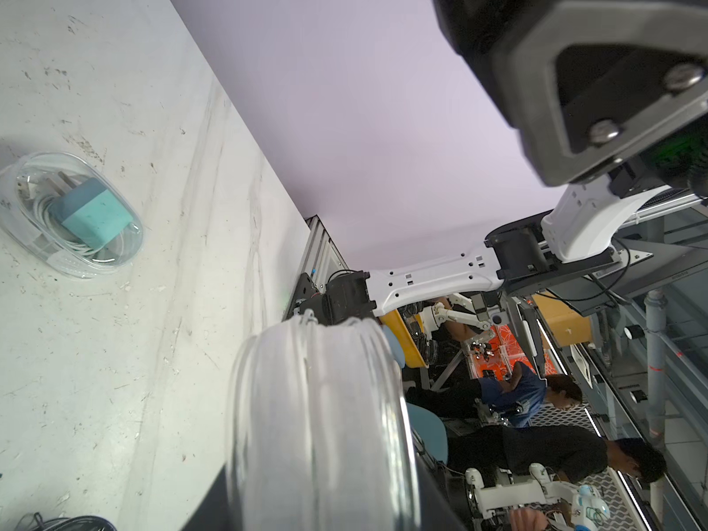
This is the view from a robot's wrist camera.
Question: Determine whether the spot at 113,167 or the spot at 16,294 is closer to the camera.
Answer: spot at 16,294

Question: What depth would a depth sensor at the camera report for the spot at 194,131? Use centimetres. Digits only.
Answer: 44.0

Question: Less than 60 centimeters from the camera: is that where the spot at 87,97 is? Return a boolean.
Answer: True

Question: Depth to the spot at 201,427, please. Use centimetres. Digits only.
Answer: 30.7

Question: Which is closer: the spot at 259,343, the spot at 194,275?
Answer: spot at 259,343

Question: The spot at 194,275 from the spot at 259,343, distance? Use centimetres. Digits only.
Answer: 32.6

